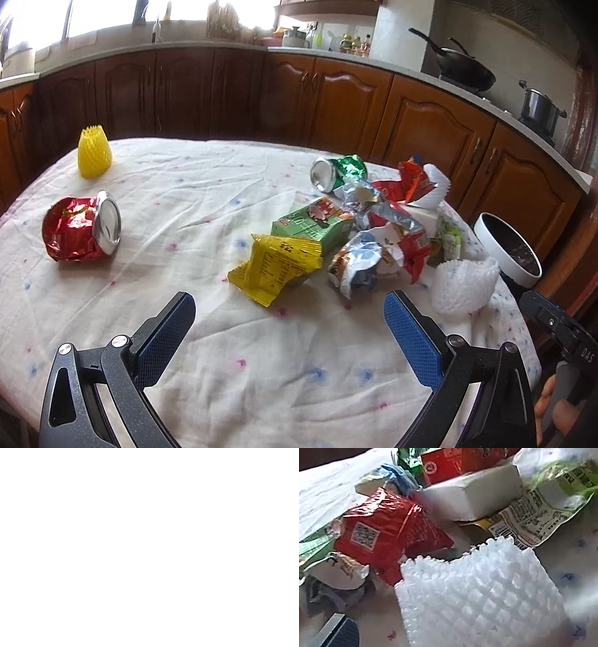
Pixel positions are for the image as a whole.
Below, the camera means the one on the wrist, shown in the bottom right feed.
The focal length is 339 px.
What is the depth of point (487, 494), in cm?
23.0
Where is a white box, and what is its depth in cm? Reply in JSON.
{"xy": [475, 491], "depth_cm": 22.6}
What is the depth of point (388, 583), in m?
0.21
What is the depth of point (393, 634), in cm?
18.6
